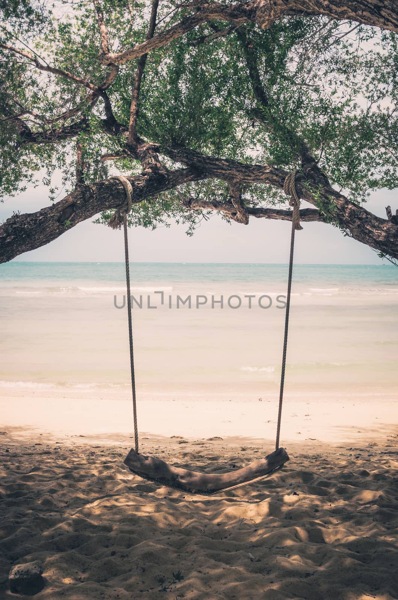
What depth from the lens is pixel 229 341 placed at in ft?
46.8

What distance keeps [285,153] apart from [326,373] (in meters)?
6.88

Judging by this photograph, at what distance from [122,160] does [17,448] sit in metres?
3.92

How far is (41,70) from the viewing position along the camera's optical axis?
4734 millimetres

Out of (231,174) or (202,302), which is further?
(202,302)

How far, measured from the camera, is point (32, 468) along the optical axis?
14.9ft

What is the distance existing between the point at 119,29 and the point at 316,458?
543cm

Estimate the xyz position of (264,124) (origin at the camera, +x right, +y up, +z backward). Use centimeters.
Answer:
(76, 203, -516)

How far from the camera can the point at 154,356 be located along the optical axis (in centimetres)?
1215

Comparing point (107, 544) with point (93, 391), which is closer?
point (107, 544)

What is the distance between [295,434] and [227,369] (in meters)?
4.56

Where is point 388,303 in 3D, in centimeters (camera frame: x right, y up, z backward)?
(1092, -18, -2575)

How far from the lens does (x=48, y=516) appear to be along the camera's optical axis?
3352 mm

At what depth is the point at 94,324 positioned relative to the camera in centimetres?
1734

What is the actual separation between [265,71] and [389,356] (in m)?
9.01

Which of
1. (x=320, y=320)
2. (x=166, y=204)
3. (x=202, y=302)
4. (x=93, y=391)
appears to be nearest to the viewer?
(x=166, y=204)

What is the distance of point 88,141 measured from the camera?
510 cm

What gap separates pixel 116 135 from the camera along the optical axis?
511 cm

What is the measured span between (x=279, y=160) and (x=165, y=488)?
3.52m

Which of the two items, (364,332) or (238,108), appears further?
(364,332)

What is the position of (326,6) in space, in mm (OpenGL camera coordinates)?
(972, 2230, -3389)

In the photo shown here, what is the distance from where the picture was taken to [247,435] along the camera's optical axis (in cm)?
619

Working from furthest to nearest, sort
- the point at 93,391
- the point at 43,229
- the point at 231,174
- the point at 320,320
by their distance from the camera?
the point at 320,320 > the point at 93,391 > the point at 231,174 > the point at 43,229
